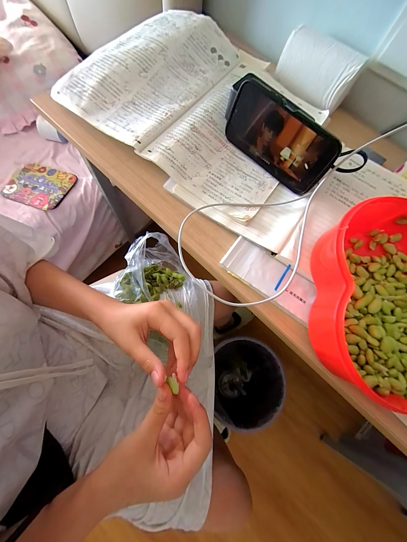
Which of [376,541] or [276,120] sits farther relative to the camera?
[376,541]

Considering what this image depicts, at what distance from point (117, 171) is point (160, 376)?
0.302 meters

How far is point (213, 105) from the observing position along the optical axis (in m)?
0.356

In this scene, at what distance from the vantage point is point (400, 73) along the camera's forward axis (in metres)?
0.343

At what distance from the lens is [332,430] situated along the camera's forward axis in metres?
0.854

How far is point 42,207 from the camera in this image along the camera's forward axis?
56.5cm

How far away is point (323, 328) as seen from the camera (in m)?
0.256

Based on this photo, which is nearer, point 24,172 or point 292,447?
point 24,172

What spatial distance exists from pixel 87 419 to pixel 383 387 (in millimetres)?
473

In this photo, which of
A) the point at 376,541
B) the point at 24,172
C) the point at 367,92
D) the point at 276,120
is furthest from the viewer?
the point at 376,541

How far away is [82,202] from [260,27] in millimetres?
602

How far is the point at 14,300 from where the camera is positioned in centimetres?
27.5

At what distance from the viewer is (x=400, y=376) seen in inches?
9.04

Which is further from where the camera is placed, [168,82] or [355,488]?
[355,488]

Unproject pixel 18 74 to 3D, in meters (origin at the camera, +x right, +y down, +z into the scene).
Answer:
(-0.549, -0.584, 0.621)

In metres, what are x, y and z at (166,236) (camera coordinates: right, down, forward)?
(-0.081, -0.077, 0.460)

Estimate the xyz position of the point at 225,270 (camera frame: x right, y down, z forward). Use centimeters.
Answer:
(3.0, -0.1, 29.0)

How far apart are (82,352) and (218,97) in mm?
525

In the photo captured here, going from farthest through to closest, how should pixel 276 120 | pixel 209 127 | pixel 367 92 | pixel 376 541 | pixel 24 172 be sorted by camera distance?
1. pixel 376 541
2. pixel 24 172
3. pixel 367 92
4. pixel 209 127
5. pixel 276 120

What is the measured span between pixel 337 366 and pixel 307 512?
97.4 cm

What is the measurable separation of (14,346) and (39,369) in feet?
0.174

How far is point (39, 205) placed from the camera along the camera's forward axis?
567mm

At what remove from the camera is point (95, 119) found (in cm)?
33.2
